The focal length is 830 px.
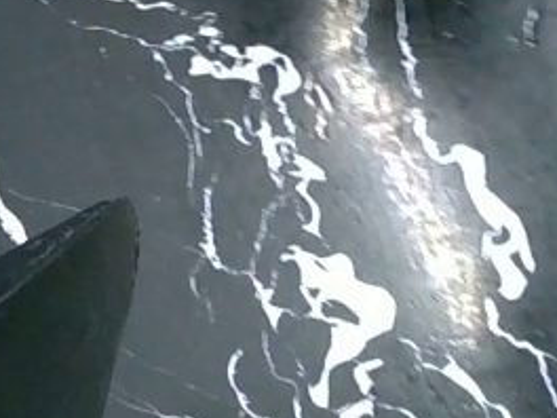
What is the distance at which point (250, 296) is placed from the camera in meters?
0.27

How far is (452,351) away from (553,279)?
41mm

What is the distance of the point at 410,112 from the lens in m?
0.23

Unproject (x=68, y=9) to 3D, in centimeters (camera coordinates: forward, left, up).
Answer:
(23.8, 5.9, 5.7)

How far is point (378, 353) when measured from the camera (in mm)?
269

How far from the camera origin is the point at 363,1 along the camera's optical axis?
0.22 m

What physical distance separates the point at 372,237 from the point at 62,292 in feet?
0.48

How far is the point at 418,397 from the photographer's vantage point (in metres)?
0.27

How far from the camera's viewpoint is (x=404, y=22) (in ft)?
0.73

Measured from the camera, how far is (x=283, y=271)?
262mm

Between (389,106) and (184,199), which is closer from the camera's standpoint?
(389,106)

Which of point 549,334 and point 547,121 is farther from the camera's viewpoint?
point 549,334

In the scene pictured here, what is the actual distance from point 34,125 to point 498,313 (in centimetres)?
15.3

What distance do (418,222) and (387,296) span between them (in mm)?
28

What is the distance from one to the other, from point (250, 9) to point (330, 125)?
0.132 ft

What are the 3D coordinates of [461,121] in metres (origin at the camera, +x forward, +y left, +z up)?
(0.231, -0.052, 0.025)

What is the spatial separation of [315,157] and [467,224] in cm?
5.0

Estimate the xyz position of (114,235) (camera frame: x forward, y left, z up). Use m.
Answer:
(0.138, 0.026, -0.004)

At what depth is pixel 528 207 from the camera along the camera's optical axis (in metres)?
0.24

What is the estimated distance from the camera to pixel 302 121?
240 millimetres

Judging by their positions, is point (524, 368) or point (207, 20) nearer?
point (207, 20)
